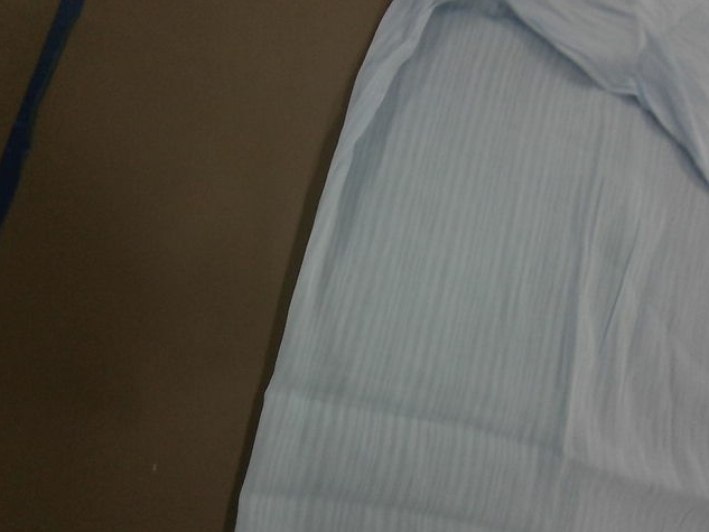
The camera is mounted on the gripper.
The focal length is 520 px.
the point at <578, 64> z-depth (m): 0.283
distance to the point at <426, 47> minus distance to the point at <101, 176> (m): 0.039
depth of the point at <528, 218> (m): 0.264
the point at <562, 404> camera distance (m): 0.252
